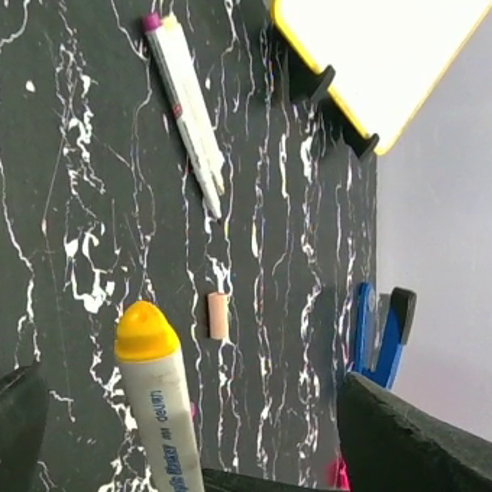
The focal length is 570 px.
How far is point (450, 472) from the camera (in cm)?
8.0
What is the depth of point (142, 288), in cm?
32.1
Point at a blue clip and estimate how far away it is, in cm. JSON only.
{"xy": [400, 314], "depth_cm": 64.8}
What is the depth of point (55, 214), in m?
0.26
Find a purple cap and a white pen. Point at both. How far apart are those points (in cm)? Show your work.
Purple cap: pixel (152, 23), depth ≈ 30.7 cm
White pen: pixel (187, 126), depth ≈ 33.7 cm
Gap across the image ≈ 5.0 cm
Depth gap = 33.7 − 30.7 = 3.0 cm
Distance = √(gap across the image² + depth gap²) = √(5.0² + 3.0²) = 5.8 cm
